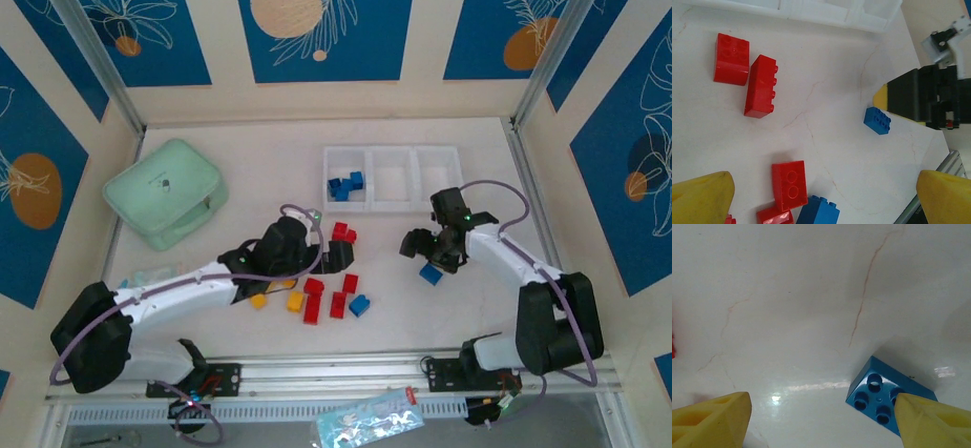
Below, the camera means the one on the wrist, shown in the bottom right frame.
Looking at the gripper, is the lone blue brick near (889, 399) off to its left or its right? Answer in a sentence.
With the gripper as reference, the lone blue brick near (889, 399) sits to the right.
